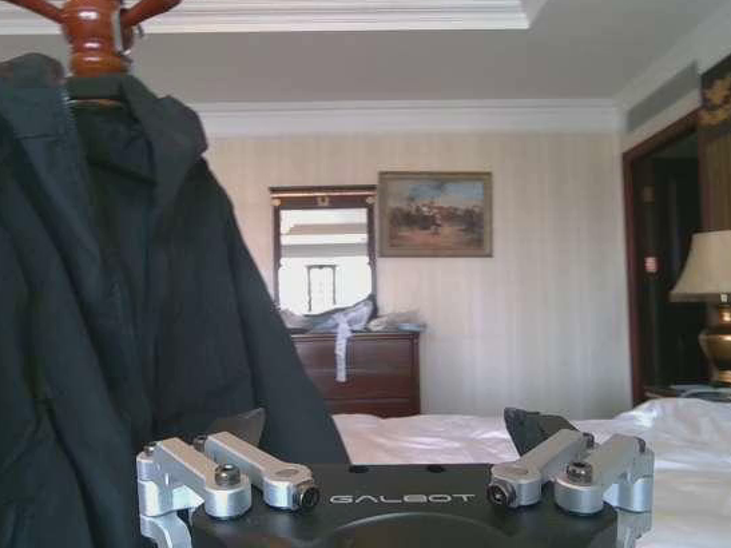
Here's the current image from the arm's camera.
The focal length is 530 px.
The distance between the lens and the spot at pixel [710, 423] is 4.7 ft.
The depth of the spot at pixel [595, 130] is 12.8 ft.
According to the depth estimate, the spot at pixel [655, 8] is 9.1 ft from the camera.
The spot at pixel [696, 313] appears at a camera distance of 11.7 ft.
